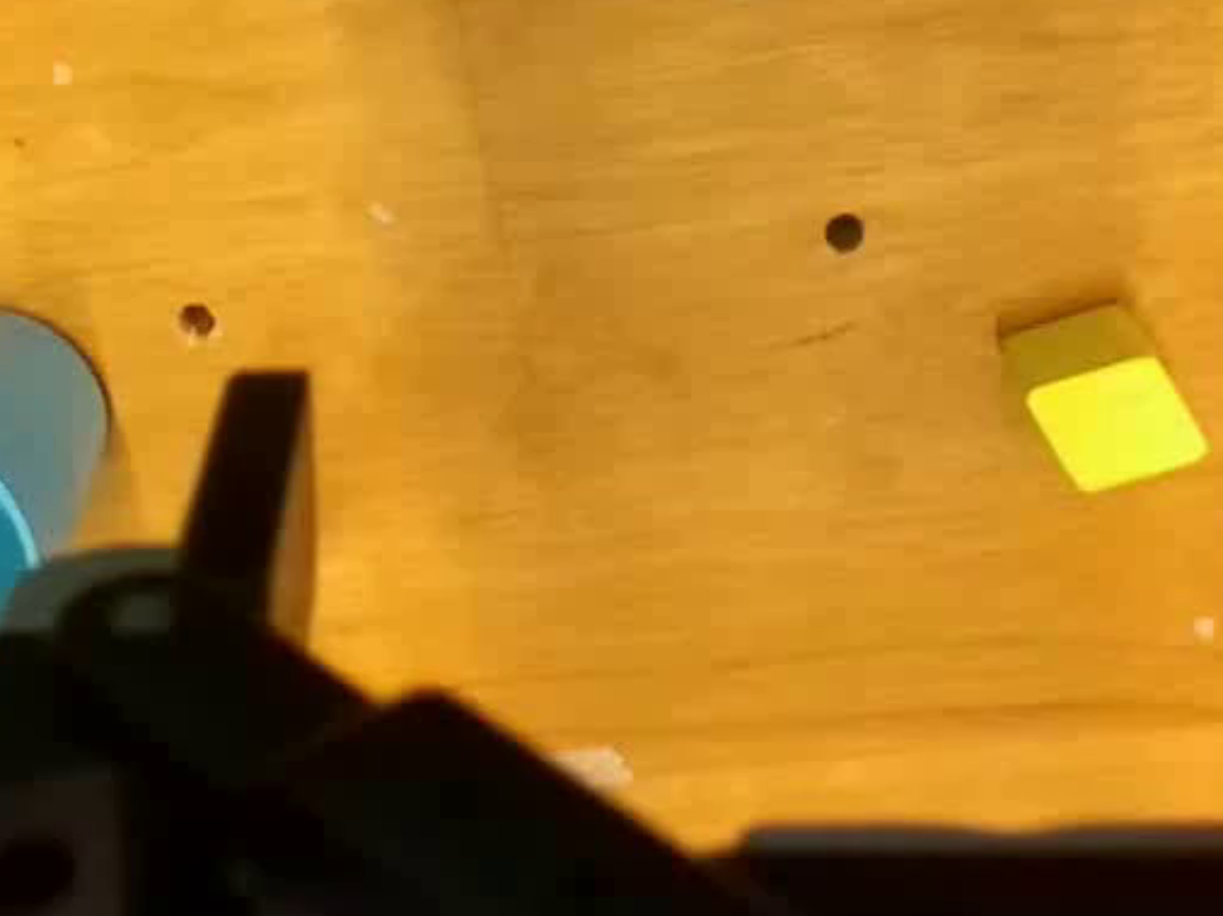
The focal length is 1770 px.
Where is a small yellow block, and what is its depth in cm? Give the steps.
Location: (1108, 409)
Opposite edges: (1058, 322), (1144, 476)
Size in the image = sqrt((1144 - 1058)^2 + (476 - 322)^2) = 176 px
Real size ≈ 3.9 cm
Depth = focal length * real size / size in the image = 1770 * 3.9 / 176 = 39.2 cm
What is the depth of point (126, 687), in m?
0.11
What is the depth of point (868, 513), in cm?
43.6
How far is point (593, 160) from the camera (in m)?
0.41
